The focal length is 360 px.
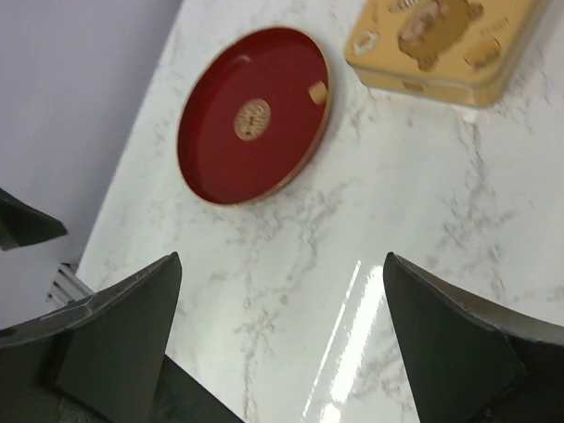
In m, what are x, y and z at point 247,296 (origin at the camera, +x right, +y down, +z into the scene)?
(-0.050, 0.121, 0.518)

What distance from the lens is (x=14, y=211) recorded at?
0.320m

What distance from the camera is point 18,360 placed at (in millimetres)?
60

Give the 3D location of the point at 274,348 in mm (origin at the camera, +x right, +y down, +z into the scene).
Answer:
(-10, 180, 475)

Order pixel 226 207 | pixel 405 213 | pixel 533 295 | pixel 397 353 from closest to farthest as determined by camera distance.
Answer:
pixel 533 295
pixel 397 353
pixel 405 213
pixel 226 207

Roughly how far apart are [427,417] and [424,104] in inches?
16.03

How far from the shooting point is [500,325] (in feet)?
0.254

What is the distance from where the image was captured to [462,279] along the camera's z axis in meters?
0.373

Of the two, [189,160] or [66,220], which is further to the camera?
[66,220]

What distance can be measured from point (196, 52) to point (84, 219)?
1.475 feet

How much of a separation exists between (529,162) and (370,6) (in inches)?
10.24

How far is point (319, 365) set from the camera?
43.5cm

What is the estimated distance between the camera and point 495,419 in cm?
7.2

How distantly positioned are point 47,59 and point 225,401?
0.691 meters

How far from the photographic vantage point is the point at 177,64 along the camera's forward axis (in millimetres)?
750

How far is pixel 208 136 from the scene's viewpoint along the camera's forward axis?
25.18 inches

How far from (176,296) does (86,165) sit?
2.522 ft

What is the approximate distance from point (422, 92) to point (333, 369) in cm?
34.7

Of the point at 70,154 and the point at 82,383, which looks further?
the point at 70,154

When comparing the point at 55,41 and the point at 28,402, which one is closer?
the point at 28,402

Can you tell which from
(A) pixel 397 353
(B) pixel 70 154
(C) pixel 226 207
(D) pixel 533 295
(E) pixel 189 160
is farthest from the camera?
(B) pixel 70 154

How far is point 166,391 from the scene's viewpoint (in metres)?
0.552

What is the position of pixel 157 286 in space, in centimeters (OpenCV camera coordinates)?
(-4.3, 2.6, 12.5)
